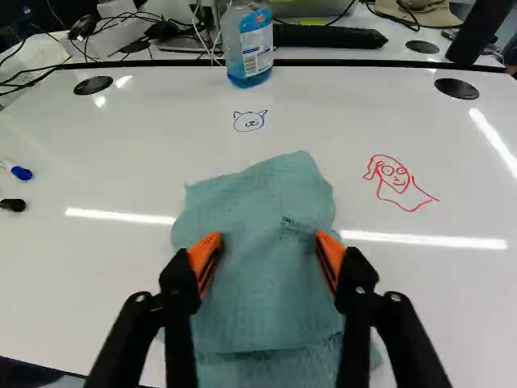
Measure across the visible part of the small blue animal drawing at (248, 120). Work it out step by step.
True span ~ 5.6 cm
Endpoints: (234, 121), (264, 120)
Span in pixels = sqrt((264 - 234)**2 + (121 - 120)**2) = 30 px
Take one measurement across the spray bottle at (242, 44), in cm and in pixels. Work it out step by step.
True span ~ 10.2 cm
Endpoints: (222, 44), (272, 44)
Span in pixels = 272 - 222 = 50 px
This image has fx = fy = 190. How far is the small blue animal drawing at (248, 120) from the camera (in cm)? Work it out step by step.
Distance = focal length * true span / span in pixels = 190 * 5.6 / 30 = 35.5 cm
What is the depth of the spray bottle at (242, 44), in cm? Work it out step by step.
Distance = focal length * true span / span in pixels = 190 * 10.2 / 50 = 38.8 cm
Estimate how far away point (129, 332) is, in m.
0.10
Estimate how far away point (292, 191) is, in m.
0.20
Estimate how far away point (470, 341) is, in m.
0.16
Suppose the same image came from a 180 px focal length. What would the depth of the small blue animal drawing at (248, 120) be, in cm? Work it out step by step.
Distance = focal length * true span / span in pixels = 180 * 5.6 / 30 = 33.6 cm
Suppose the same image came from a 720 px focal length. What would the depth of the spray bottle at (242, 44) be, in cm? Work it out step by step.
Distance = focal length * true span / span in pixels = 720 * 10.2 / 50 = 146.9 cm
